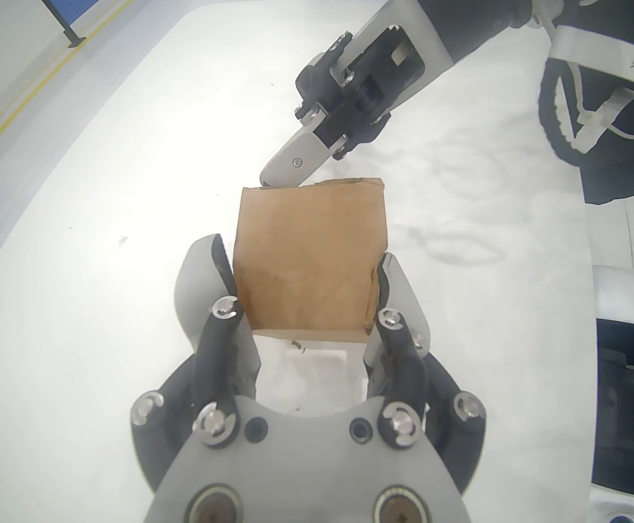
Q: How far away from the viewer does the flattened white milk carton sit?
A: I don't see a flattened white milk carton.
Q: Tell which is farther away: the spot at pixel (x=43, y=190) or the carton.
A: the spot at pixel (x=43, y=190)
